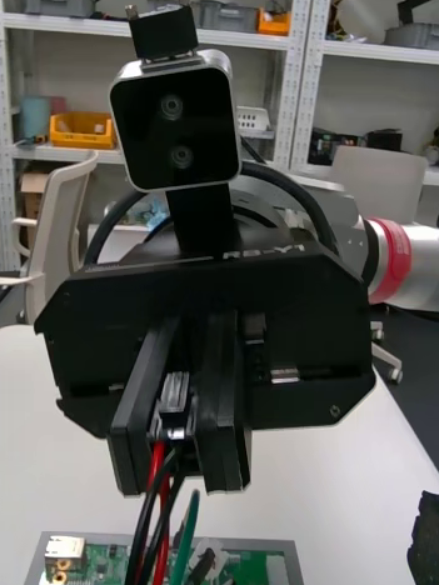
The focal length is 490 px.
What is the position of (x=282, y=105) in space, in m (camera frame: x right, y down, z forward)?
(0.309, -0.930, 2.432)

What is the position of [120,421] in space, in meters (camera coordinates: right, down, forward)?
(-0.023, 0.030, 0.114)

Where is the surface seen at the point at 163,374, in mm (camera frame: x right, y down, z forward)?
(-15, 22, 131)

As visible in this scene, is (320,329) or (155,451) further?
(320,329)

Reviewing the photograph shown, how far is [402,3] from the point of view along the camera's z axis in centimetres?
244.4

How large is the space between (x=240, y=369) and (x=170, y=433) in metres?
0.030

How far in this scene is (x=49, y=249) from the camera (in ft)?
4.406

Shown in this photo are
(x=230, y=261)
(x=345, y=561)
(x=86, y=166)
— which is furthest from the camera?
(x=86, y=166)

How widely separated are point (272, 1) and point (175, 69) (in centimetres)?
268.8

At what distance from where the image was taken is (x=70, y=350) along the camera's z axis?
172 mm

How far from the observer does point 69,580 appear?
332mm

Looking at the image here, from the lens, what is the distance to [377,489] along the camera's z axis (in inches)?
25.28

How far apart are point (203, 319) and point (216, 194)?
0.068 meters

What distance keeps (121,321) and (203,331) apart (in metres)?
0.028

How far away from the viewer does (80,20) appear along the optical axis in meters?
2.213

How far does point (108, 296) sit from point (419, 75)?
3.125 meters

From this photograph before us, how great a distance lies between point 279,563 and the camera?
34.7 centimetres

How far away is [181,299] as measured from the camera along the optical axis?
15.9 centimetres

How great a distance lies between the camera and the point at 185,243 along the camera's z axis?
7.63 inches

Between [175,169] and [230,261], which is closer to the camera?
[230,261]

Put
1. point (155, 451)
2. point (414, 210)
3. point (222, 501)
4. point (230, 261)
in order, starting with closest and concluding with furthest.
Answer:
point (155, 451), point (230, 261), point (222, 501), point (414, 210)

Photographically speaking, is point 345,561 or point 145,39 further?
point 345,561

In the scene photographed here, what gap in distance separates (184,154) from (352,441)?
0.646 m
